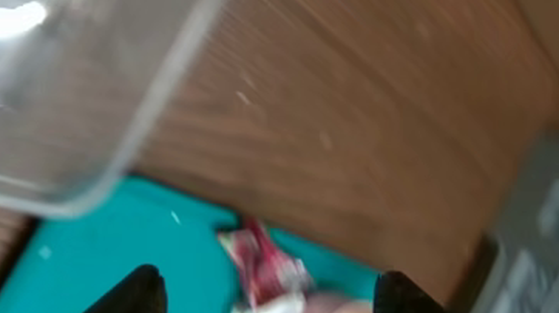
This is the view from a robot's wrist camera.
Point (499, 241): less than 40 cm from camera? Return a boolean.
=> False
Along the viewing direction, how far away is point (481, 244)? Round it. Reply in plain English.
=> The distance from the camera to point (481, 244) is 66 cm.
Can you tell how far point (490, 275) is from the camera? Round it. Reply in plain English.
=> From the viewpoint of this photo, point (490, 275) is 64 cm away.
